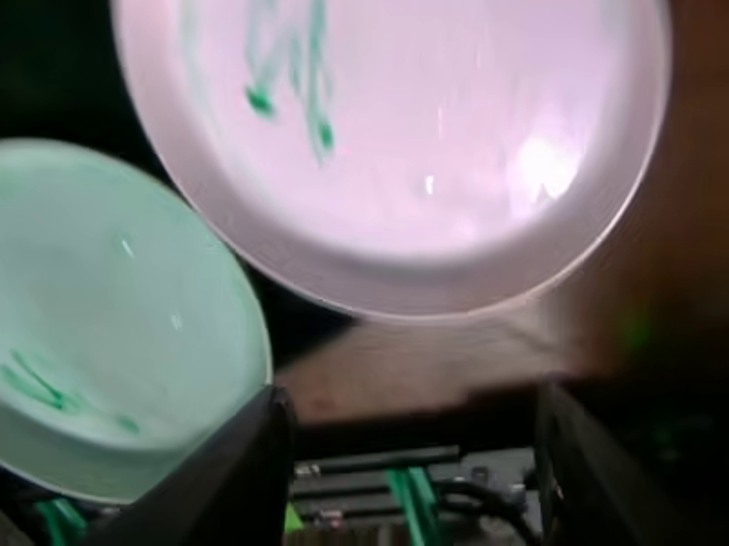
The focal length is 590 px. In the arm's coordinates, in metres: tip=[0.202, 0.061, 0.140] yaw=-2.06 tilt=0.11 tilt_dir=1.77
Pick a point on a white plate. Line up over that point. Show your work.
White plate: at (392, 93)
Spot straight below the gripper: (440, 122)
Error right in the image ≈ -0.018 m
Error up in the image ≈ 0.011 m
Image right, in the arm's axes = (cos(yaw), sin(yaw)) = (cos(-2.06), sin(-2.06)) = (-0.470, -0.883)
Image up, in the arm's axes = (-sin(yaw), cos(yaw)) = (0.883, -0.470)
Move = error right · image right + error up · image up = -0.018 · (-0.470, -0.883) + 0.011 · (0.883, -0.470) = (0.018, 0.011) m
New position = tip + move = (0.202, 0.061) + (0.018, 0.011) = (0.220, 0.072) m
Length of the move = √(0.018² + 0.011²) = 0.021 m
Already lined up (within 0.02 m)? 0.021 ≥ 0.02, so no
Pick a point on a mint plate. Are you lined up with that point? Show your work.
Mint plate: at (66, 320)
Spot straight below the gripper: (440, 122)
Error right in the image ≈ -0.182 m
Error up in the image ≈ -0.107 m
Image right, in the arm's axes = (cos(yaw), sin(yaw)) = (cos(-2.06), sin(-2.06)) = (-0.470, -0.883)
Image up, in the arm's axes = (-sin(yaw), cos(yaw)) = (0.883, -0.470)
Move = error right · image right + error up · image up = -0.182 · (-0.470, -0.883) + (-0.107) · (0.883, -0.470) = (-0.009, 0.211) m
New position = tip + move = (0.202, 0.061) + (-0.009, 0.211) = (0.193, 0.272) m
Length of the move = √((-0.009)² + 0.211²) = 0.211 m
Lined up (within 0.02 m)? 0.211 ≥ 0.02, so no
